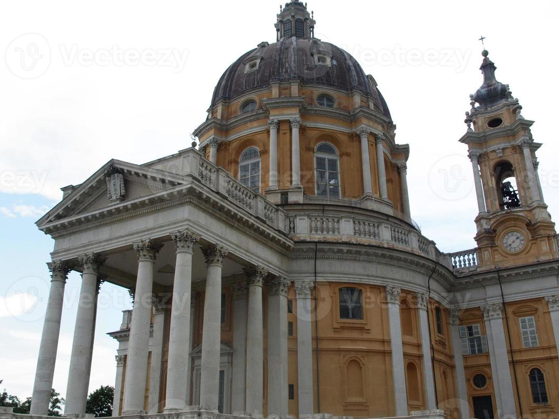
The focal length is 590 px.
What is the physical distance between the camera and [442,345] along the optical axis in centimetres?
2841

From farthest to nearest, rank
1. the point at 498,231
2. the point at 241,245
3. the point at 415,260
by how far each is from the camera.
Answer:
the point at 498,231 > the point at 415,260 > the point at 241,245

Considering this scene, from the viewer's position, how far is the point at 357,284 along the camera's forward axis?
24.9m

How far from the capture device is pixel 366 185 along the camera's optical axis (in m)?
30.0

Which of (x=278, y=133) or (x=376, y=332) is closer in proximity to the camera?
(x=376, y=332)

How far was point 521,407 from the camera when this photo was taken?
1091 inches

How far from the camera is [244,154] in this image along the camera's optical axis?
31583mm

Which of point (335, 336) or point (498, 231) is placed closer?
point (335, 336)

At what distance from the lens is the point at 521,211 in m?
31.5

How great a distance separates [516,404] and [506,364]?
1.86 metres

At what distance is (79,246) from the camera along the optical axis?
852 inches

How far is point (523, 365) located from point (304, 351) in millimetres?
12004

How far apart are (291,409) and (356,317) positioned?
4647 millimetres

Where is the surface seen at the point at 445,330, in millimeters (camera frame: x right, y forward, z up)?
(8323, 29462, -6060)

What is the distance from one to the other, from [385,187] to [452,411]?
1140cm

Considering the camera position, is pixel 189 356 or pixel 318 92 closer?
pixel 189 356

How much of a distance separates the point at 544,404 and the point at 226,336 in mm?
15301

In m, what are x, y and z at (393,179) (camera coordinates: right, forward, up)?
(6.66, 34.22, 1.77)

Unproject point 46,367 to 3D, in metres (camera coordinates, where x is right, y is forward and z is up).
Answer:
(-7.80, 20.30, -5.30)

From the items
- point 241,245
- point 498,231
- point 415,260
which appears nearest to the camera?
point 241,245

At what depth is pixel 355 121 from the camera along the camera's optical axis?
103ft

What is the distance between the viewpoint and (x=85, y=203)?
21.8 metres

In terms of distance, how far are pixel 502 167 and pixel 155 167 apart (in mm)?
22920
